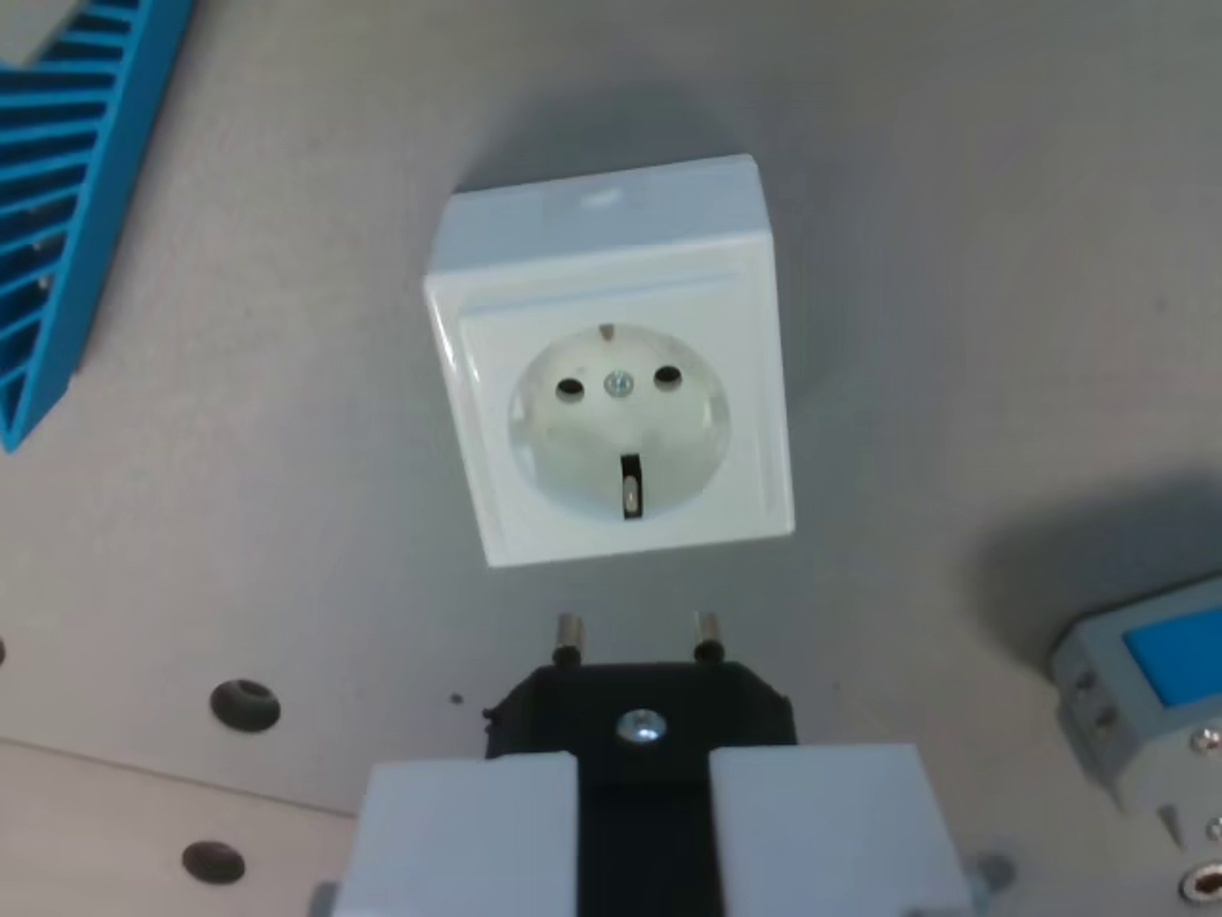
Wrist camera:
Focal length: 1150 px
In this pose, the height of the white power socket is 5 cm.
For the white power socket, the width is 6 cm.
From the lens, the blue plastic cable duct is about 20 cm away.
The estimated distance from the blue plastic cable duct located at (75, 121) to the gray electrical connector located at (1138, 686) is 25 cm.
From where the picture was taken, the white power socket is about 22 cm away.
